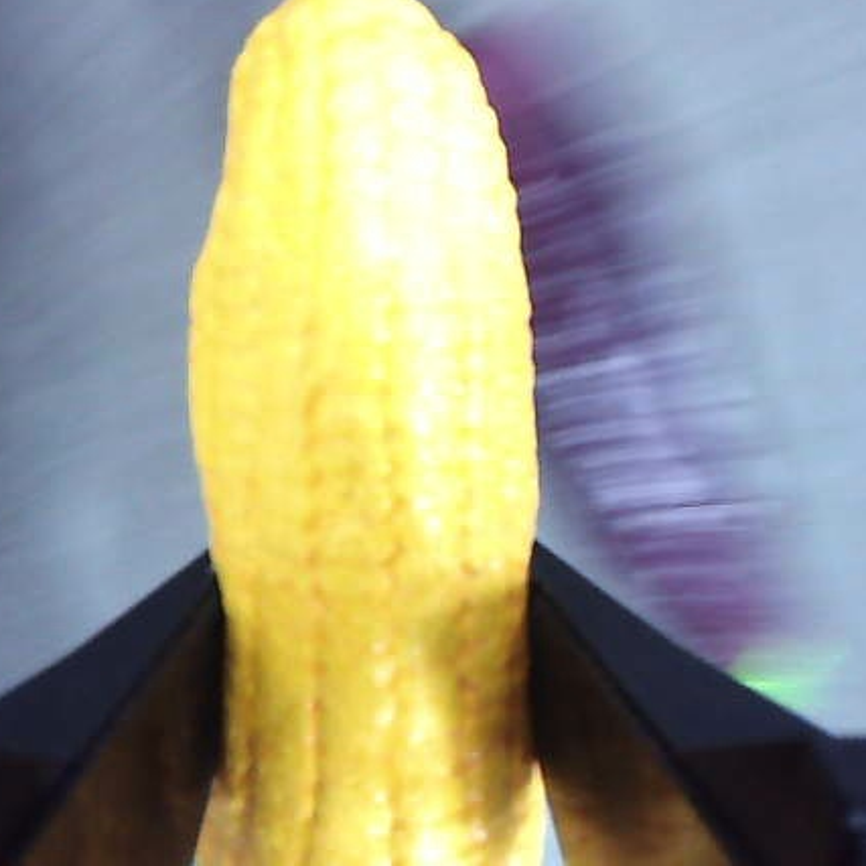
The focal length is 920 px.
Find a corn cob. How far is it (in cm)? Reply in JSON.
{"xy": [362, 384], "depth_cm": 9.2}
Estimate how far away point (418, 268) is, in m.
0.095
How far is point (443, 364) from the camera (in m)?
0.095
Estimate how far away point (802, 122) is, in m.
0.222
